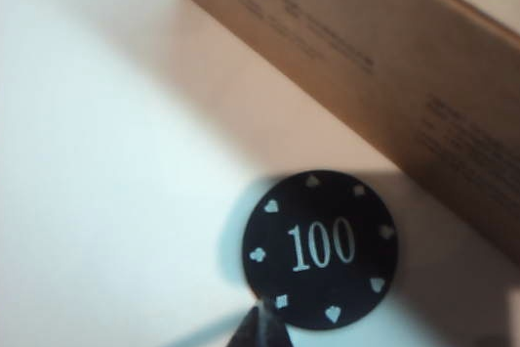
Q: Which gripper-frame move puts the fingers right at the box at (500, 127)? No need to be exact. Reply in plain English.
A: Shift 4 centimeters to the right, 5 centimeters up and 0 centimeters back.
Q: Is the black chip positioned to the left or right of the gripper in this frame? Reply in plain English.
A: right
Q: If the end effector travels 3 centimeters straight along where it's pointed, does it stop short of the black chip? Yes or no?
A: no
